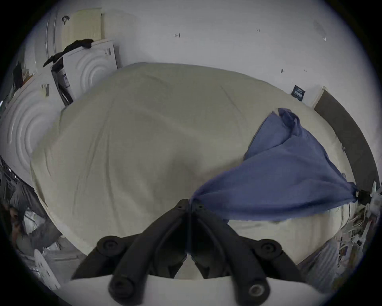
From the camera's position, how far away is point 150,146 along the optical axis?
0.23 m

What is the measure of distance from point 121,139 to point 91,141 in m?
0.10

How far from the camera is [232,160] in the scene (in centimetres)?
22.2

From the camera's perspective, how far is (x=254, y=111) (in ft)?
1.13

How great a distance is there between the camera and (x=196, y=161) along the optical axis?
214 mm

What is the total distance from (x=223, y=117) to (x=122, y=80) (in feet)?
1.89

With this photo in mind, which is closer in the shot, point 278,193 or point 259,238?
point 259,238

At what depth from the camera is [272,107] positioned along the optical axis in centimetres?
39.8

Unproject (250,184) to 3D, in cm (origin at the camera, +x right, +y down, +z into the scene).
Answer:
(10.1, 5.3, 17.1)

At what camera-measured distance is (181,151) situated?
22.4 centimetres

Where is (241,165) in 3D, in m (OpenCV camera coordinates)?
(0.091, 0.021, 0.190)

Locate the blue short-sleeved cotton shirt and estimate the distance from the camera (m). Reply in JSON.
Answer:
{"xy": [289, 176], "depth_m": 0.186}

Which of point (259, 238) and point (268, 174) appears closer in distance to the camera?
point (259, 238)

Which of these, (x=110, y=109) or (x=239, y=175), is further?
(x=110, y=109)

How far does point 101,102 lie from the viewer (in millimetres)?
330

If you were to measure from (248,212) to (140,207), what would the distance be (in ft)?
0.57

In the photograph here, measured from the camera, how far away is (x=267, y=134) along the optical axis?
0.27 meters

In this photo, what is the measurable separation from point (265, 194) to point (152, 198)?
195mm
